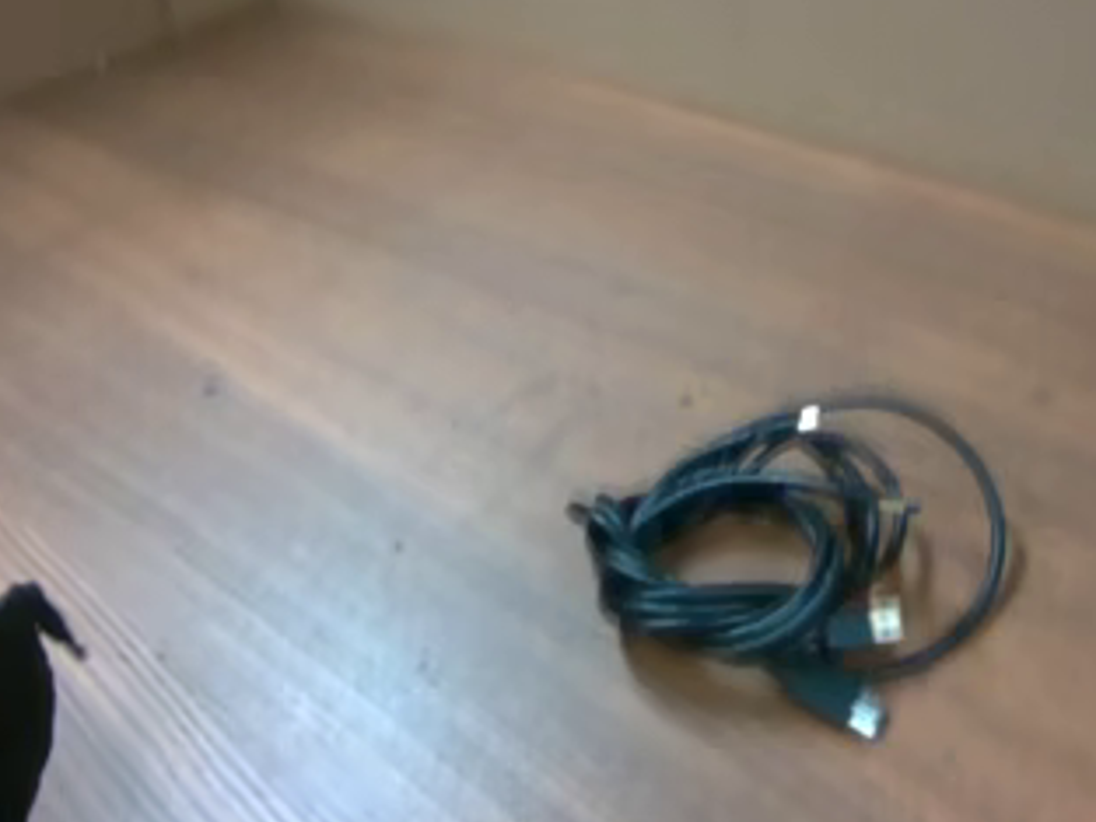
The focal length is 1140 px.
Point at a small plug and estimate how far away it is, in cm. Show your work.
Pixel: (824, 690)
Edges: (774, 664), (884, 719)
Size in the image = √((884 − 774)² + (719 − 664)²) = 123 px
Actual size ≈ 4.3 cm
Depth = focal length × actual size ÷ size in the image = 1140 × 4.3 ÷ 123 = 39.9 cm
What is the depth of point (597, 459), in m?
0.53
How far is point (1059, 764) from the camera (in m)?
0.39
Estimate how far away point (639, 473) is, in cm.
52.2
